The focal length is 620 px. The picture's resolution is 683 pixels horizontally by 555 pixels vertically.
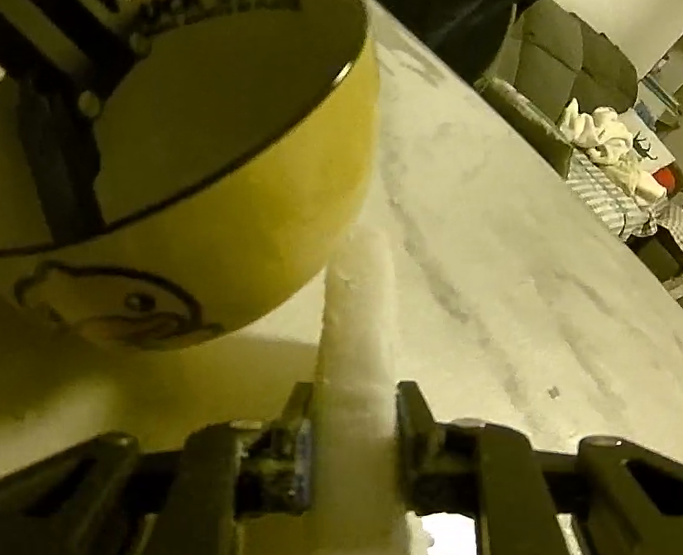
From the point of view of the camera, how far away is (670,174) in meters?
2.74

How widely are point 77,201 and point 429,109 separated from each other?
34.7cm

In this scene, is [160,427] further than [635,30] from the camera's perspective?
No

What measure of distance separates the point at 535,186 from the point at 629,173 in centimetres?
214.9

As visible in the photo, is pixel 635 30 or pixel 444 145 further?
pixel 635 30

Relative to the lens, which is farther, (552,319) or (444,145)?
(444,145)

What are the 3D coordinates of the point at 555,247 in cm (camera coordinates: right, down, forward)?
(14.8, -2.0, 41.0)

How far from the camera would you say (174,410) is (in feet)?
0.57

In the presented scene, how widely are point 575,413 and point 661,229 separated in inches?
109.65

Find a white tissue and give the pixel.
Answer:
(352, 374)

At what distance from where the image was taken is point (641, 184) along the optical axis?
2.37 m

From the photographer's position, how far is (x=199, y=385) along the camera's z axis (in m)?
0.18

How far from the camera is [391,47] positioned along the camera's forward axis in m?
0.49

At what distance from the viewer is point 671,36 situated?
10.617ft

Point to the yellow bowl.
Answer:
(176, 192)

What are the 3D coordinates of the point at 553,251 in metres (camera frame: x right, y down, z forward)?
(0.145, -0.017, 0.404)

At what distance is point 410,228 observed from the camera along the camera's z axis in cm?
31.2

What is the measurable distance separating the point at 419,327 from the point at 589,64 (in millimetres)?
2542

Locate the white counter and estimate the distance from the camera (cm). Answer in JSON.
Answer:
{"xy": [507, 233], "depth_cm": 37.8}

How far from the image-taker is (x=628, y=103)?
9.061ft
